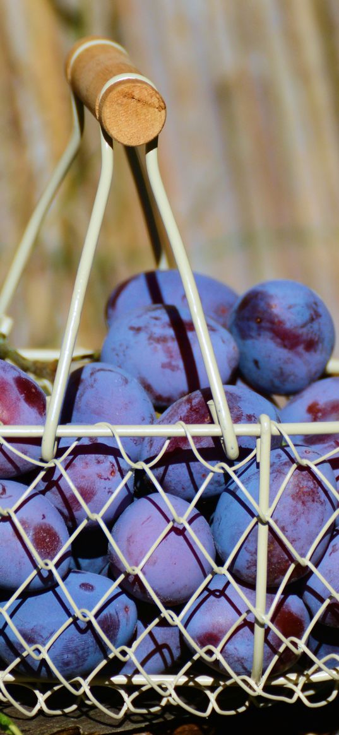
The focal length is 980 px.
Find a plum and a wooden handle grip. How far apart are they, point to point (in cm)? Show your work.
Plum: at (286, 516), depth ≈ 33.7 cm
Wooden handle grip: at (116, 96), depth ≈ 34.1 cm
Difference in the image plane ≈ 15.8 cm
Depth difference = 34.1 - 33.7 = 0.4 cm
Total distance = √(difference in the image plane² + depth difference²) = √(15.8² + 0.4²) = 15.8 cm
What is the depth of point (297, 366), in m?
0.44
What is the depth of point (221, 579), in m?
0.35
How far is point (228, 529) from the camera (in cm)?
34.6
